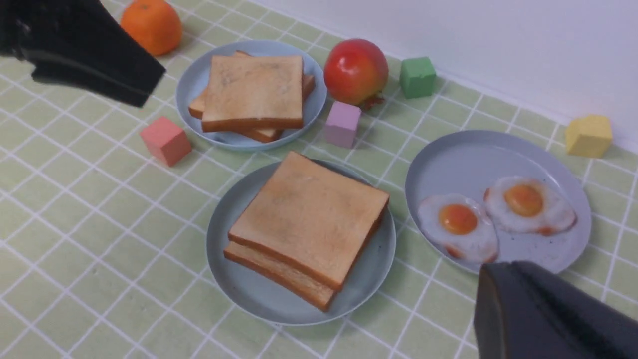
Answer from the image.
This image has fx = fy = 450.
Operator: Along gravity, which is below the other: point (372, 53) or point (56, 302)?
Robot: Point (56, 302)
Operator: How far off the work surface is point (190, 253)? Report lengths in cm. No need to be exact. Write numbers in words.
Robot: Zero centimetres
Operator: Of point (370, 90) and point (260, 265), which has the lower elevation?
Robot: Point (260, 265)
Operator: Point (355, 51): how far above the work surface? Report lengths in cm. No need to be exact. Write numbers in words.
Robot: Eight centimetres
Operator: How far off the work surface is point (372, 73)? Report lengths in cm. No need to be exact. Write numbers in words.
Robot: Six centimetres
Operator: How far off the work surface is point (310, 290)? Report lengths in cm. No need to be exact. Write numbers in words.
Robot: Two centimetres
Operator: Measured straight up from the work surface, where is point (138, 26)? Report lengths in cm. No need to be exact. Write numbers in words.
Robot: Five centimetres
